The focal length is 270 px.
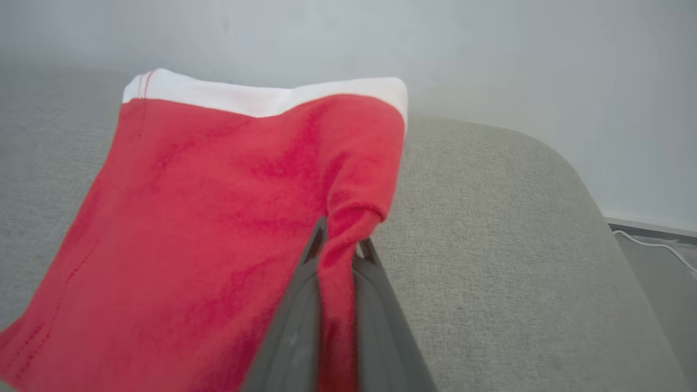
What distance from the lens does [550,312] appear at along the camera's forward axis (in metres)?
0.136

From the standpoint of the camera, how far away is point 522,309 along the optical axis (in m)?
0.137

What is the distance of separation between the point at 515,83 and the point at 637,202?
449 mm

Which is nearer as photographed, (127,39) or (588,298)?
(588,298)

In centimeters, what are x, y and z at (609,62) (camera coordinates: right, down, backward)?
(35.2, -20.8, -33.9)

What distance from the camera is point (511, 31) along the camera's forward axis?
1.077 ft

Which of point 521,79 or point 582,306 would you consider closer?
point 582,306

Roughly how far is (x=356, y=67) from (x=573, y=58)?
0.971ft

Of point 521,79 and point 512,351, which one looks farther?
point 521,79

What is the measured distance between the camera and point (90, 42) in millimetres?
373

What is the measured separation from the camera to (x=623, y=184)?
0.522m

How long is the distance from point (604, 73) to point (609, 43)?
4.4 centimetres

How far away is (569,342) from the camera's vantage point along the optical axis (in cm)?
13.0

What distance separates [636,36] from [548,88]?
4.28 inches

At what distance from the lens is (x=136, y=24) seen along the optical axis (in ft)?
1.169

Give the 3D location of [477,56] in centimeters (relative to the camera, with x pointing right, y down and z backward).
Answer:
(17.7, -21.9, -35.9)

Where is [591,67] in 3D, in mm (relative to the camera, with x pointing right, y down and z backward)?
(334, -204, -348)

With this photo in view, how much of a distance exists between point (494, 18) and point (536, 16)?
0.049 metres

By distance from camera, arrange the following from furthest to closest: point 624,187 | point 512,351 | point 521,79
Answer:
point 624,187
point 521,79
point 512,351

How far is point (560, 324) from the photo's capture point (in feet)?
0.440

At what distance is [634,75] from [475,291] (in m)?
0.453

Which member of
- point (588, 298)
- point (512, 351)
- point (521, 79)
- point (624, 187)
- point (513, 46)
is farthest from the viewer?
point (624, 187)

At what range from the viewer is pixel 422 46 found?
35.6 centimetres
